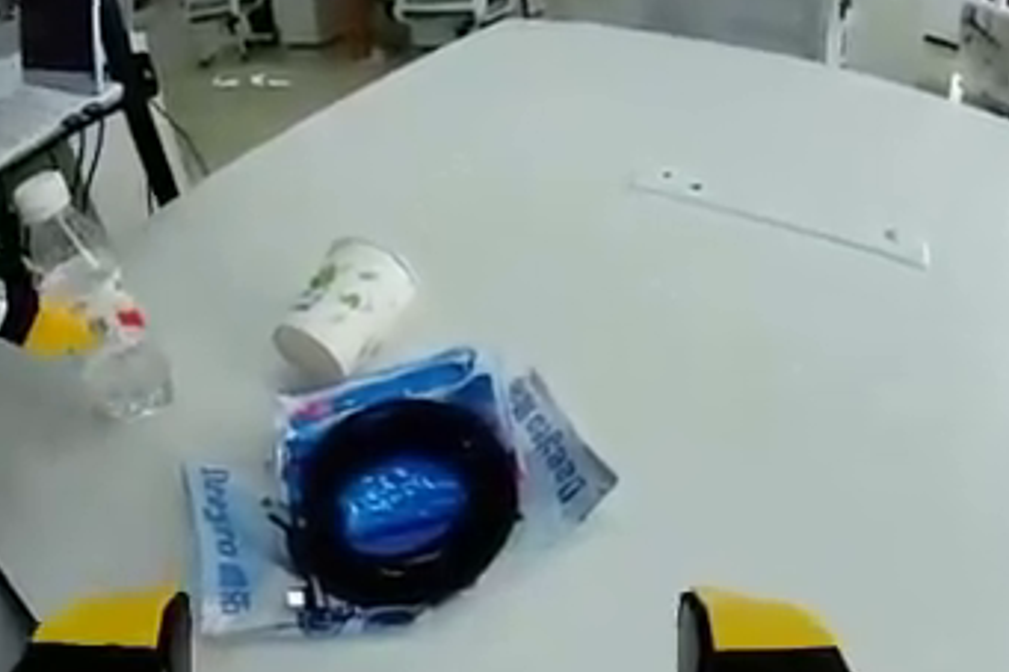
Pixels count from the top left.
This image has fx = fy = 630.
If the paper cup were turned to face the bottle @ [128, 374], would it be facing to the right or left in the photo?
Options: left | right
left
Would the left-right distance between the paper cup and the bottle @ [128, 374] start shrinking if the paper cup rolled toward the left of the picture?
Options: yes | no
yes
